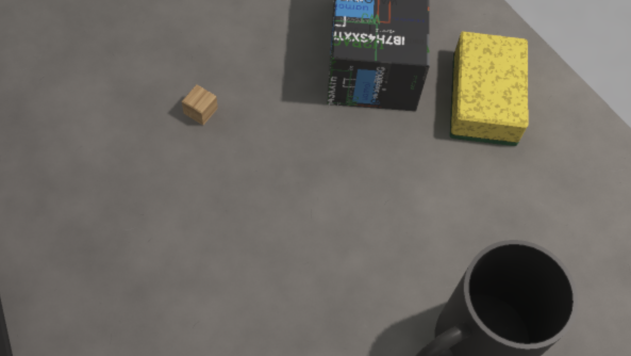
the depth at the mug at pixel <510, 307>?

62.4 centimetres from the camera.

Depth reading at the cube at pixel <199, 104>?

About 67.4 centimetres.

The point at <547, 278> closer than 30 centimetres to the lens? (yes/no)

no

